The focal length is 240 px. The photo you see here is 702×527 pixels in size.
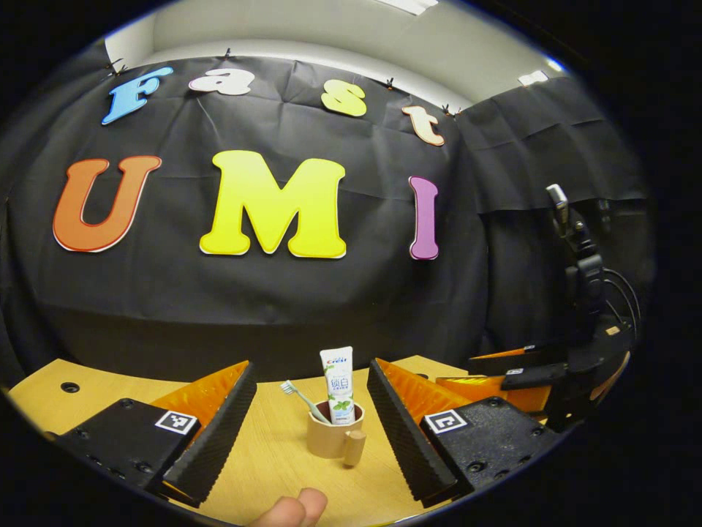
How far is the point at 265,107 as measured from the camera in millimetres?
522

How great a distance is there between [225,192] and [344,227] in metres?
0.31

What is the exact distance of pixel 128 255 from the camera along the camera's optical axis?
12.43 inches

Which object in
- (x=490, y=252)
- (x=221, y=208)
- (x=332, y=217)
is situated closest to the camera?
(x=221, y=208)

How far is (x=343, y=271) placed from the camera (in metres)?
0.57

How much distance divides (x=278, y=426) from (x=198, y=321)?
0.29 meters

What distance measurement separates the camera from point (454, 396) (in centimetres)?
9.2

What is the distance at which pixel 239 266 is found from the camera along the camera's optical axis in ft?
1.47

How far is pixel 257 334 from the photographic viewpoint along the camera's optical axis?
453mm

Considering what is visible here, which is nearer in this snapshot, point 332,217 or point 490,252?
point 332,217

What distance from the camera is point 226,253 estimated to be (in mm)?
436

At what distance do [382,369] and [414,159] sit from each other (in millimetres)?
820

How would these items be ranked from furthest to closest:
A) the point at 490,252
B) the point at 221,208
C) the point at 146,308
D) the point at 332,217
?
1. the point at 490,252
2. the point at 332,217
3. the point at 221,208
4. the point at 146,308

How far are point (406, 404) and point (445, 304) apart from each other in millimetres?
751

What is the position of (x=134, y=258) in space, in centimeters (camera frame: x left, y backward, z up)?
(43.6, -32.4, 1.7)

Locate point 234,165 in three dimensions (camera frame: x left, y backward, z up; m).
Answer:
(0.265, -0.457, 0.269)

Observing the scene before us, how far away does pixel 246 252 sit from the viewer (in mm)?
461

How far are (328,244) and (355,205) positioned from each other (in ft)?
0.51

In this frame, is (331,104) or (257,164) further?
(331,104)

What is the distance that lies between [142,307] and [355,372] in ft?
1.85

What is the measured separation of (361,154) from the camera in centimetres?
66.6

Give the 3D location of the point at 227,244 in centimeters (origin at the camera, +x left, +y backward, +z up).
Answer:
(25.7, -43.9, 4.8)
